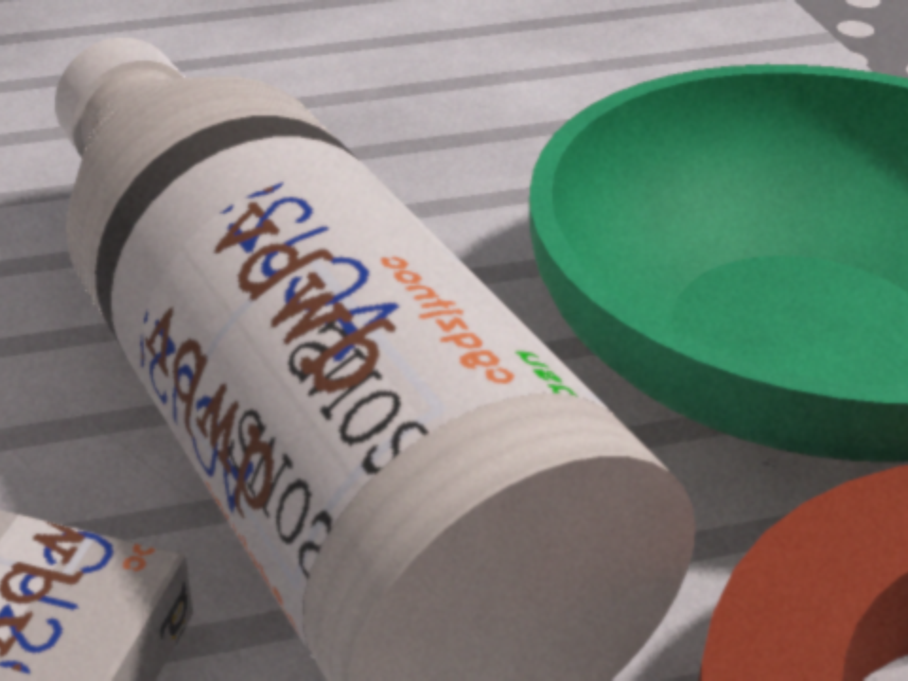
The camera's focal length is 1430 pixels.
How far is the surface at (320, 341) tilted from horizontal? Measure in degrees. 25°
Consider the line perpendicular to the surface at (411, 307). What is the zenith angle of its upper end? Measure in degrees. 4°
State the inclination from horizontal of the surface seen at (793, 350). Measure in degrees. 0°
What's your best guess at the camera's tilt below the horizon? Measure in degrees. 38°
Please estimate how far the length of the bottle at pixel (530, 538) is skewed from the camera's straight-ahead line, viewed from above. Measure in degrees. 31°
